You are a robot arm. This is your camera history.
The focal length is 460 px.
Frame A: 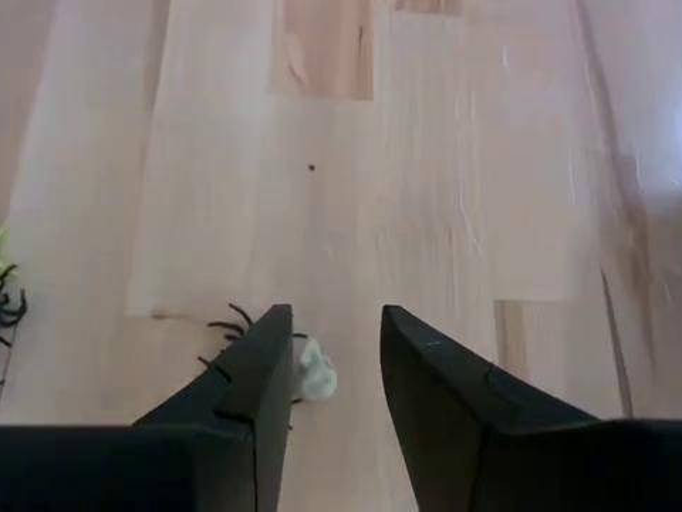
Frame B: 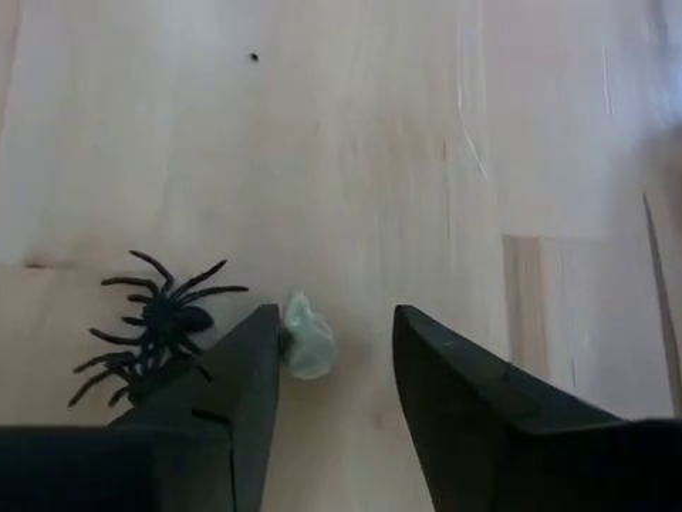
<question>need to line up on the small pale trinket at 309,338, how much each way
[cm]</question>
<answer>I'd say 0.9 cm left and 0.1 cm down.</answer>
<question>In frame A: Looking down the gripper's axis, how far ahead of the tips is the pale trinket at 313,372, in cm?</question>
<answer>Around 3.5 cm forward.</answer>
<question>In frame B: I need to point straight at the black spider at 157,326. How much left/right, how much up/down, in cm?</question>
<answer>Translate 4.4 cm left and 0.2 cm up.</answer>
